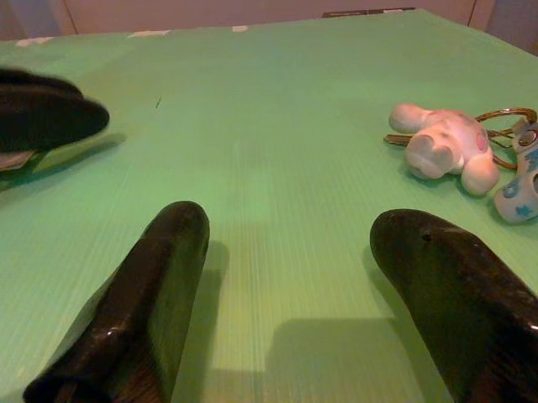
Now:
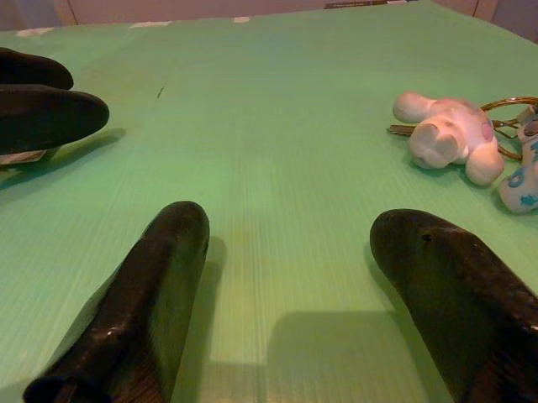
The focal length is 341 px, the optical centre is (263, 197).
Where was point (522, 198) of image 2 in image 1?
[517, 209]
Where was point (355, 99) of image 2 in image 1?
[351, 109]
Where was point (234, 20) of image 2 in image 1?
[233, 29]
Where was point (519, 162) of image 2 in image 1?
[514, 172]
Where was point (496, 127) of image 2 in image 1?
[491, 137]
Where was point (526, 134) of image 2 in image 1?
[521, 144]
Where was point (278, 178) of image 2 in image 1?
[275, 188]
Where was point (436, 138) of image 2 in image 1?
[432, 148]
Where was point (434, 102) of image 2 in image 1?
[429, 112]
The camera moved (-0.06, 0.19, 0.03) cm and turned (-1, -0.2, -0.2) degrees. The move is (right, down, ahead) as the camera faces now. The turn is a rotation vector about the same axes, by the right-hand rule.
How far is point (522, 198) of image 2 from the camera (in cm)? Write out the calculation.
Same point in image 1: (517, 209)
Lens distortion: small
Corrected for the turn = (517, 209) rotated by (1, 0.2, 0.2) degrees = (519, 204)
Shift in y = 204 - 198 = 6 px, too small to triangulate
Estimated depth ≈ 11.8 cm
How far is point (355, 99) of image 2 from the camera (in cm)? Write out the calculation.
Same point in image 1: (351, 109)
Lens distortion: small
Corrected for the turn = (351, 109) rotated by (1, 0.2, 0.2) degrees = (353, 103)
Shift in y = 103 - 99 = 4 px, too small to triangulate
Estimated depth ≈ 20.9 cm
